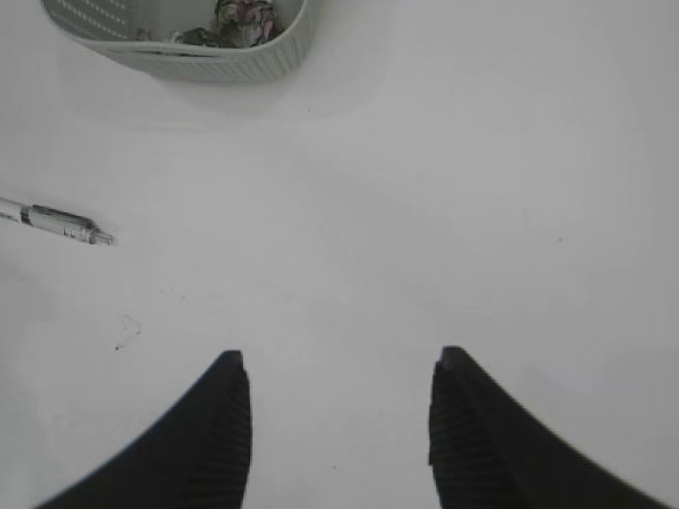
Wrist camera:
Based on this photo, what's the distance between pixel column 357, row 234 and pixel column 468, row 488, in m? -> about 0.301m
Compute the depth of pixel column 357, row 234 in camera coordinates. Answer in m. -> about 0.390m
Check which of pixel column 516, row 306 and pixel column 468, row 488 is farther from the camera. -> pixel column 516, row 306
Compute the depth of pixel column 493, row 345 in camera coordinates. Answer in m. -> about 0.381m
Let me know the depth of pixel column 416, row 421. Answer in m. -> about 0.383m
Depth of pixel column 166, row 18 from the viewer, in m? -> about 0.403m
